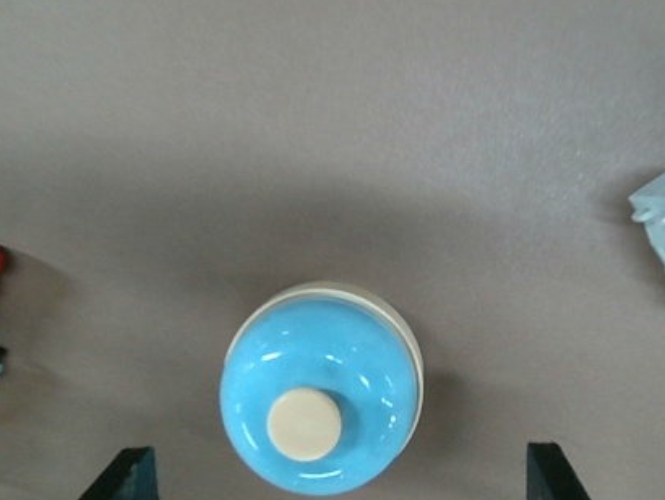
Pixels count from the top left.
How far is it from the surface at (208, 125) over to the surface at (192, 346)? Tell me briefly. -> Somewhere around 7.3cm.
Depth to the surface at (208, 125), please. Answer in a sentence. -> Its depth is about 20.7cm.
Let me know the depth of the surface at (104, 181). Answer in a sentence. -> Its depth is about 21.3cm.
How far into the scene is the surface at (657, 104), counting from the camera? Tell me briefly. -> 18.8cm from the camera.
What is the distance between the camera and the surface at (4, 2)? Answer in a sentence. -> The camera is 21.1cm from the surface at (4, 2).
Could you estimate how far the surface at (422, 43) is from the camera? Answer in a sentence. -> The camera is 19.5cm from the surface at (422, 43).
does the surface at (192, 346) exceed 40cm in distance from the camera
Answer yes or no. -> No.
